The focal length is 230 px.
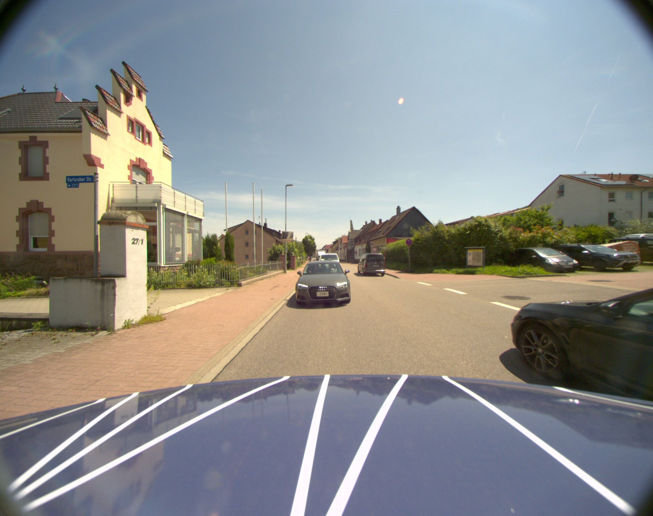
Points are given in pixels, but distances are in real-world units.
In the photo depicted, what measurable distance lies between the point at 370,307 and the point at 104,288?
6498 mm

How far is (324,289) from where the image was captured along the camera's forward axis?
6.78 metres

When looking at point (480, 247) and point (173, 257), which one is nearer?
point (173, 257)

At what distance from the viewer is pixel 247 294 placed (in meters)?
9.89

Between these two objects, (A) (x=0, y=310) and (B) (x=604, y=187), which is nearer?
(A) (x=0, y=310)

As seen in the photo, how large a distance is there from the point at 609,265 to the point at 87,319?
74.5 ft

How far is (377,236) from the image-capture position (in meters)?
43.2

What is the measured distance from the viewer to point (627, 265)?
13.2 meters

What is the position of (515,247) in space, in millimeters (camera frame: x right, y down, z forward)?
(14873, -1064, 18185)

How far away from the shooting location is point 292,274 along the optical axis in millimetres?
21047

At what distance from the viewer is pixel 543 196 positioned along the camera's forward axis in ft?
131

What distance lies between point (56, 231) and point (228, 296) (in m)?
10.4

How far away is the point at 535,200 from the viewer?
136ft

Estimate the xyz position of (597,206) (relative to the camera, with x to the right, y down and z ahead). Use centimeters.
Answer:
(3759, -755, 3192)

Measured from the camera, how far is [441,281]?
1428 centimetres

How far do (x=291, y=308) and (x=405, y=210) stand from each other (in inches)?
1482

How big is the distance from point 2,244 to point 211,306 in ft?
44.6

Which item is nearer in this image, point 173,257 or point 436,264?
point 173,257

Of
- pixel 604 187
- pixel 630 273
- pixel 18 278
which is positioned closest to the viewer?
pixel 18 278

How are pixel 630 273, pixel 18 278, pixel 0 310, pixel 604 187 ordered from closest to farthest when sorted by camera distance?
1. pixel 0 310
2. pixel 18 278
3. pixel 630 273
4. pixel 604 187

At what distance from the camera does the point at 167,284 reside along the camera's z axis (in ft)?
38.1

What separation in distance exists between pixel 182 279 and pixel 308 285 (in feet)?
27.7

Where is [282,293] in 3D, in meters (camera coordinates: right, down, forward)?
(-2.09, 1.50, 10.53)
